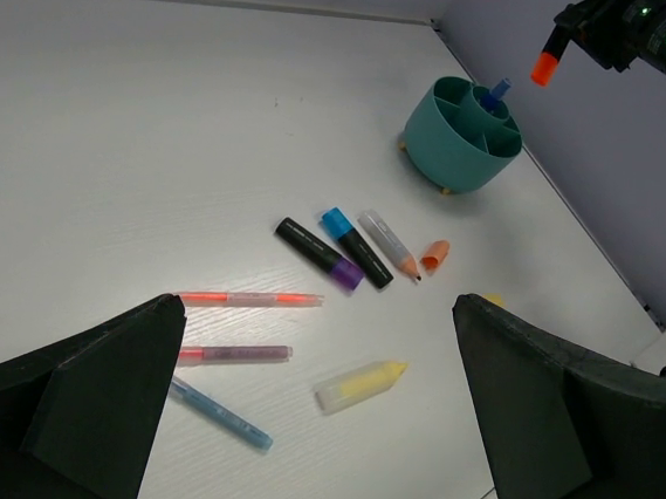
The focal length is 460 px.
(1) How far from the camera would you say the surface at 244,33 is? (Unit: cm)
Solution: Roughly 64.2cm from the viewpoint.
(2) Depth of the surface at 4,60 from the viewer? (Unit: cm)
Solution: Around 45.3cm.
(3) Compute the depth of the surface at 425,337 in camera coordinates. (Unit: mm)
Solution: Looks like 498mm.
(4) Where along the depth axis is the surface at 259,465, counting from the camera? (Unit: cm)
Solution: Roughly 36.0cm.
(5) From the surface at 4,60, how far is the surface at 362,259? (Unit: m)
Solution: 0.413m or so.
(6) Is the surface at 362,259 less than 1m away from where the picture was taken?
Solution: yes
